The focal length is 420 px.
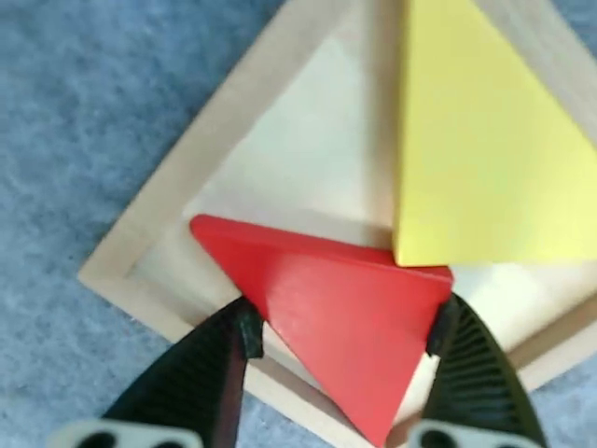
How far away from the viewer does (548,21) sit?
74mm

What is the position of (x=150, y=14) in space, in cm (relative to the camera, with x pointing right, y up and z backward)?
(-3.1, 4.1, -8.2)

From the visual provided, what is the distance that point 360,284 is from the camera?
0.105m

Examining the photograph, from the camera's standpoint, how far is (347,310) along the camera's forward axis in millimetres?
110

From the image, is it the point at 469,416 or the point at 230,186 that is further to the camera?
the point at 230,186

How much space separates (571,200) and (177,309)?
0.099 metres

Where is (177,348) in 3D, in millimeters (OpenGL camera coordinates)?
(-29, -27, -93)

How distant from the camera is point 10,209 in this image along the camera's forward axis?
0.342ft

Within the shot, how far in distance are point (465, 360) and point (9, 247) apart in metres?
0.115

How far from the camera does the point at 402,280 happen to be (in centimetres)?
10.3

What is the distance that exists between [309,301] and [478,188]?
50 millimetres

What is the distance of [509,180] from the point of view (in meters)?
0.088

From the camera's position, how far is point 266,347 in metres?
0.125

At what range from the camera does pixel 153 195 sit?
0.320 ft

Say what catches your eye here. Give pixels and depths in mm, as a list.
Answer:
- tray [159,204]: 99 mm
- red triangle [317,295]: 108 mm
- yellow triangle [475,148]: 85 mm

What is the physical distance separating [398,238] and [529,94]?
1.52 inches
